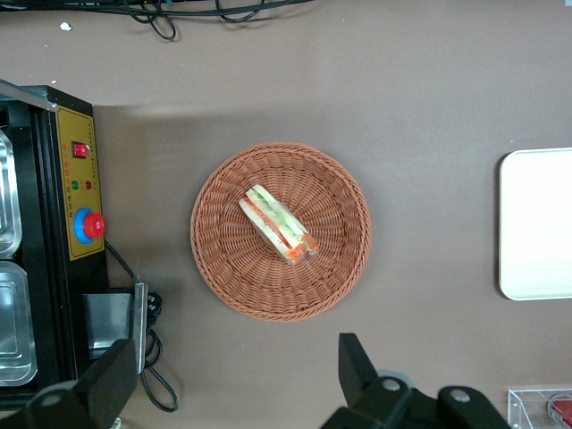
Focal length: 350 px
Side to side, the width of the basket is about 29.2cm.
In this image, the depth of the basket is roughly 61.3cm.
